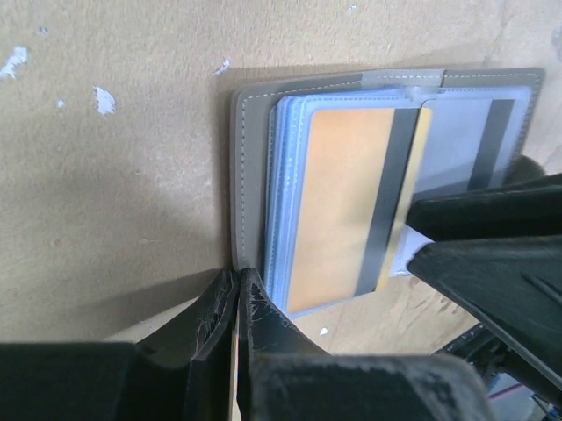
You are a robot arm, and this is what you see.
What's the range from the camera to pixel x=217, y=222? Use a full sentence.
Looking through the camera, pixel x=217, y=222 is about 13.8 cm away.
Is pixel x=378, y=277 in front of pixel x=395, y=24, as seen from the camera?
Nope.
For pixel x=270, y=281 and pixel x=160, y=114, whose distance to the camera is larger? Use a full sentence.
Between pixel x=270, y=281 and pixel x=160, y=114, the more distant from the lens is pixel x=270, y=281.
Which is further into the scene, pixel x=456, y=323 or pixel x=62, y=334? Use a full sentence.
Of the two, pixel x=456, y=323 and pixel x=62, y=334, the farther is pixel x=456, y=323.
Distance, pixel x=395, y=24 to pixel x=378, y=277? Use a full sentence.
Pixel x=395, y=24 and pixel x=378, y=277 are 11.4 cm apart.
